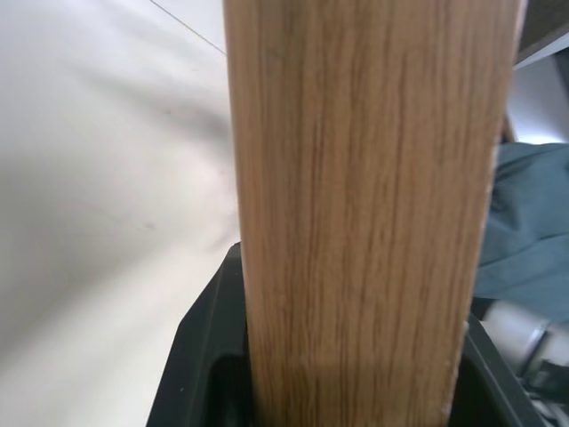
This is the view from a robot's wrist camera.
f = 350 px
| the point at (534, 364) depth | 29.6 centimetres |
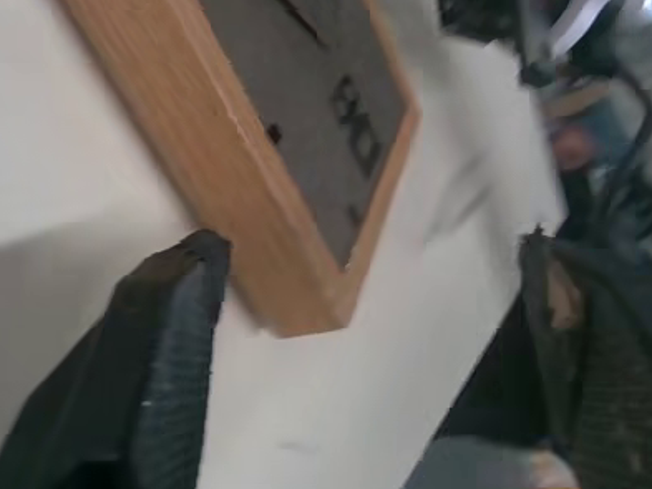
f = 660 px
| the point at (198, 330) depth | 8.7 centimetres |
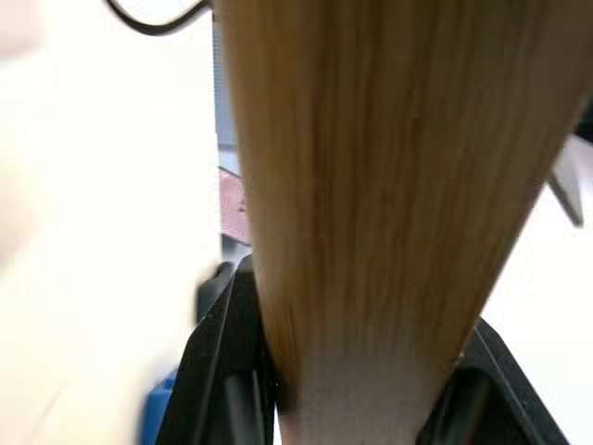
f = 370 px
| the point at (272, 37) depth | 3.6 centimetres |
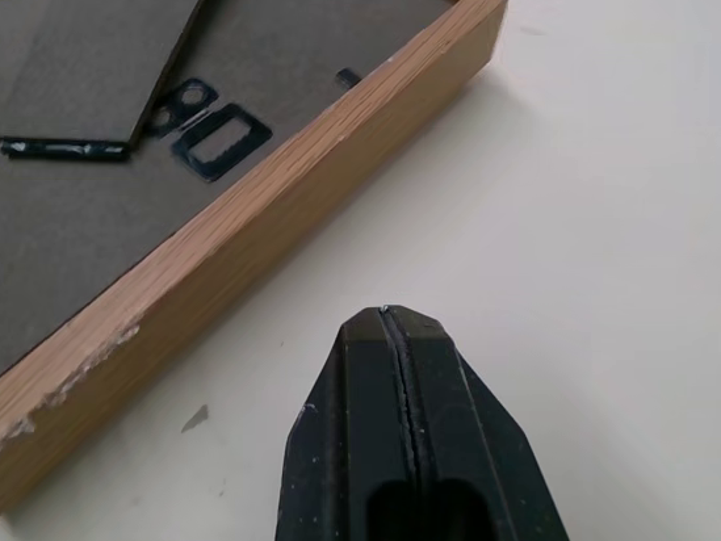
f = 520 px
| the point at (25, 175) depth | 11.5 centimetres |
